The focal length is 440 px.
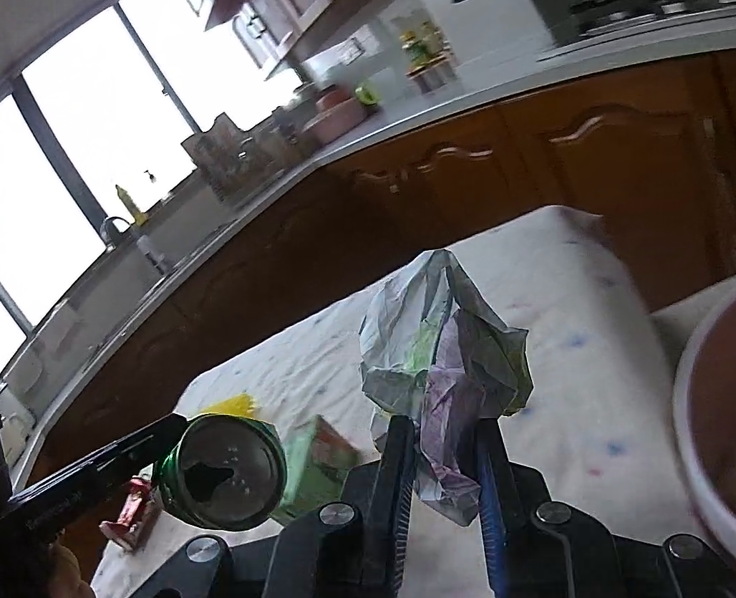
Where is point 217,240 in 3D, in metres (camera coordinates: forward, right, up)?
(1.474, -0.532, 0.202)

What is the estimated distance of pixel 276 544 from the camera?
0.067 m

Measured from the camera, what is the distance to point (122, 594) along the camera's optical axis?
0.361 m

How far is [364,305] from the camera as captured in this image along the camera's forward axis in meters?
0.544

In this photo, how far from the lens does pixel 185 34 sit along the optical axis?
187.7 cm

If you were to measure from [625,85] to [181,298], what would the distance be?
1396mm

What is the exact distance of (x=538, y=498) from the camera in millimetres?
77

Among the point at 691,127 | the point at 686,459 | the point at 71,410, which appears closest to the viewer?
the point at 686,459

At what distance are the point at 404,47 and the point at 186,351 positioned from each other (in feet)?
4.370

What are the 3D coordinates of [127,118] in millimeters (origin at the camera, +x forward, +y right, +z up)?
(1832, -1230, 889)

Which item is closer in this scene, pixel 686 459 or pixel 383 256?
pixel 686 459

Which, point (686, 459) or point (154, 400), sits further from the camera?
point (154, 400)

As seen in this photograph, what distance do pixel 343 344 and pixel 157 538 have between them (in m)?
0.323

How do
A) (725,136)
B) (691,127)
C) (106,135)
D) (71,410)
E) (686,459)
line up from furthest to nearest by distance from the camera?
(106,135) → (71,410) → (691,127) → (725,136) → (686,459)

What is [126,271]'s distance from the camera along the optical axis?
175.5cm

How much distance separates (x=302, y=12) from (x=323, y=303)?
1.120 meters

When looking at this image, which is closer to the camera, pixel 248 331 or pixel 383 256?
pixel 248 331

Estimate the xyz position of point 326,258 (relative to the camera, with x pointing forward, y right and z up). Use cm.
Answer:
(160.9, -15.2, 14.6)

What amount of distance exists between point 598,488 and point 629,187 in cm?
67.4

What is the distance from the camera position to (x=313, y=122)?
75.97 inches

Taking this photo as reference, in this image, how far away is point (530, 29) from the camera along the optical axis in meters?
0.885

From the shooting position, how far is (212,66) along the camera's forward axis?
1.972 m

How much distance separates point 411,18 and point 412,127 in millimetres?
738
